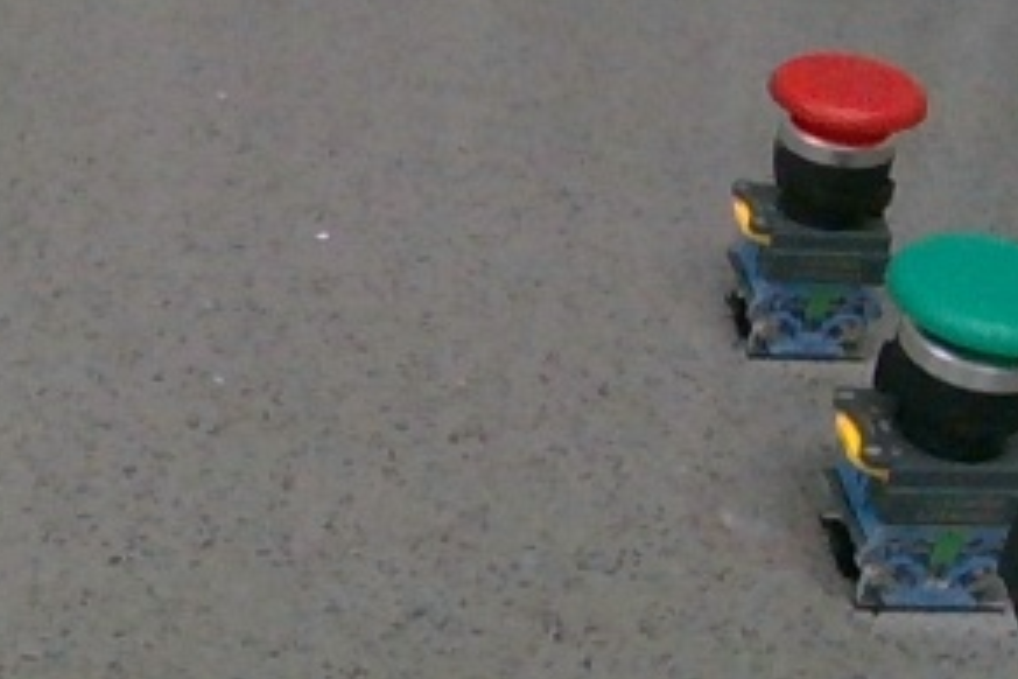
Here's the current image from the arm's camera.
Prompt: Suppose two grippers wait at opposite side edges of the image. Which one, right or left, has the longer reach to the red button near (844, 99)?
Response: Left

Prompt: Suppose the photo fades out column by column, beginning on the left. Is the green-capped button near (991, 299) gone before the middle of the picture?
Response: No

